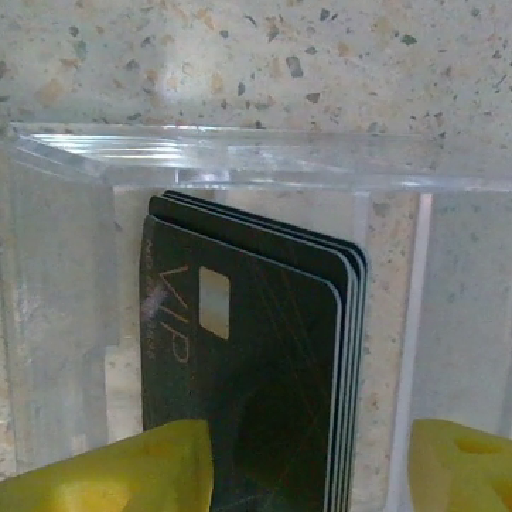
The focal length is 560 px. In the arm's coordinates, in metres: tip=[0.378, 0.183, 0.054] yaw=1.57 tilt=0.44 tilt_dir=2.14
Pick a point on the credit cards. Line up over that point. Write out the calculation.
Credit cards: pixel (259, 362)
Spot straight below the gripper: (310, 446)
Offset right in the picture ≈ -0.009 m
Offset up in the picture ≈ 0.018 m
Picture right, in the arm's axes = (cos(yaw), sin(yaw)) = (cos(1.57), sin(1.57)) = (0.001, 1.000)
Picture up, in the arm's axes = (-sin(yaw), cos(yaw)) = (-1.000, 0.001)
Move = offset right × picture right + offset up × picture up = -0.009 × (0.001, 1.000) + 0.018 × (-1.000, 0.001) = (-0.018, -0.009) m
Target = tip + move = (0.378, 0.183) + (-0.018, -0.009) = (0.360, 0.174) m
Length of the move = √((-0.018)² + (-0.009)²) = 0.02012 m
Already lined up (within 0.02 m)? 0.02012 ≥ 0.02, so no
